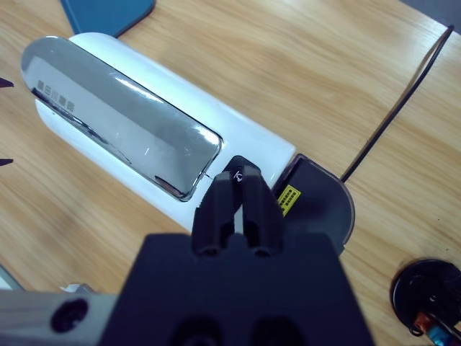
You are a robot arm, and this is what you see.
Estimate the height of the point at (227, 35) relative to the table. Its height is 0.0 cm.
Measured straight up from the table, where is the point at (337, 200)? Its height is 16.8 cm.
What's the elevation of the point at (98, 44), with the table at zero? It's 20.9 cm up.
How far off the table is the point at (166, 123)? It's 22.1 cm up.
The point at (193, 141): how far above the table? Its height is 22.1 cm.
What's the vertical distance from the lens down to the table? It's 34.8 cm up.
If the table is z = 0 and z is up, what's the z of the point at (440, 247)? It's 0.0 cm up.
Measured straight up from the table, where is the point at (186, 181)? Its height is 22.2 cm.
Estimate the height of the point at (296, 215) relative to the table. It's 16.8 cm up.
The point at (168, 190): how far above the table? Its height is 21.8 cm.
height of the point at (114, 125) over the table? It's 22.1 cm up.
